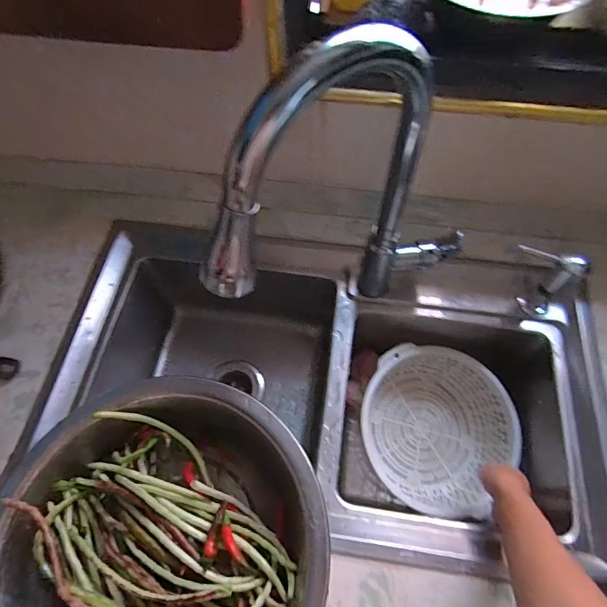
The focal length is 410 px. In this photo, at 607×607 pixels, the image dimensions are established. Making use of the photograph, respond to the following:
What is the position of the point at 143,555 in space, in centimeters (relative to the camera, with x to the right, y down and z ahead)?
(-16.6, 26.1, 42.1)

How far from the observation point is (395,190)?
0.443 metres

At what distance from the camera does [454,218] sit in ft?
2.057

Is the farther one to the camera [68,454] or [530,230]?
[530,230]

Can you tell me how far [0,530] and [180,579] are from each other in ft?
0.585

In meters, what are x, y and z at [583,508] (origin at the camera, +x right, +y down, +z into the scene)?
(0.340, 0.249, 0.495)

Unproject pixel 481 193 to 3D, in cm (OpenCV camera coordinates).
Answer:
(26.1, -16.2, 59.8)

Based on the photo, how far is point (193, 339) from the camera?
775mm

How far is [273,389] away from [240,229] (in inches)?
18.59

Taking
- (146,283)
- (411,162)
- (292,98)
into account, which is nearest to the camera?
(292,98)

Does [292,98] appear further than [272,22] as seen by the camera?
No

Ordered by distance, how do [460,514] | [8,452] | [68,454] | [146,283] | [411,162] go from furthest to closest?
[146,283]
[460,514]
[8,452]
[68,454]
[411,162]

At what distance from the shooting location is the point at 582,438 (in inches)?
20.78

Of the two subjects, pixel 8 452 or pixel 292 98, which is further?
pixel 8 452

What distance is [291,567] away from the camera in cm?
41.2

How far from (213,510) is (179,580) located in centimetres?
7.0

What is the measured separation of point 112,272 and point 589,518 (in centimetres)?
73.0

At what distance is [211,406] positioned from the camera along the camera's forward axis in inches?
19.41

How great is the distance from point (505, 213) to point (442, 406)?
0.334 metres

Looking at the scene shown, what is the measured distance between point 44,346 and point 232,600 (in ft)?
1.344

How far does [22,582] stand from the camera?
394 mm

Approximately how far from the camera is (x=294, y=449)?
42.1 centimetres

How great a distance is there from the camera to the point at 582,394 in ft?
1.807
